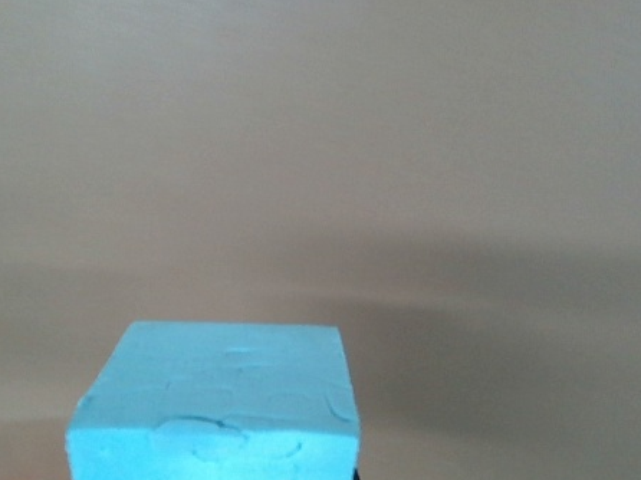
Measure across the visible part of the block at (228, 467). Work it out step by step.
Physical size: about 5.8 cm
Opposite edges: (71, 467), (354, 467)
Size in pixels = 354 - 71 = 283 px
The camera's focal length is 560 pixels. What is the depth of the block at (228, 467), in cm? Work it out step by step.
Distance = focal length * physical size / size in pixels = 560 * 5.8 / 283 = 11.5 cm
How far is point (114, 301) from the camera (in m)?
0.34
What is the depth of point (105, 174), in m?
0.32
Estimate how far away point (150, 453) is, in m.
0.11
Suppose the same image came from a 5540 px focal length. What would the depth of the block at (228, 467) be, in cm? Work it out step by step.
Distance = focal length * physical size / size in pixels = 5540 * 5.8 / 283 = 113.5 cm
